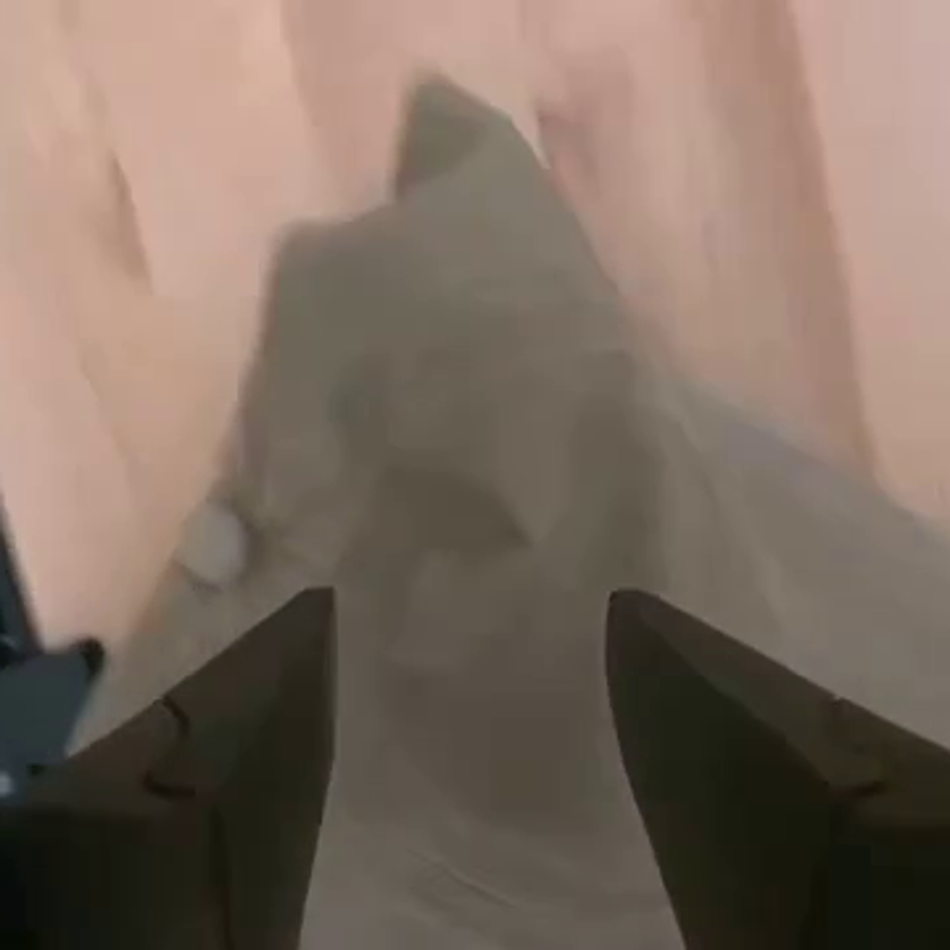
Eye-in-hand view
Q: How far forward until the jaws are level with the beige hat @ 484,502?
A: 0.090 metres
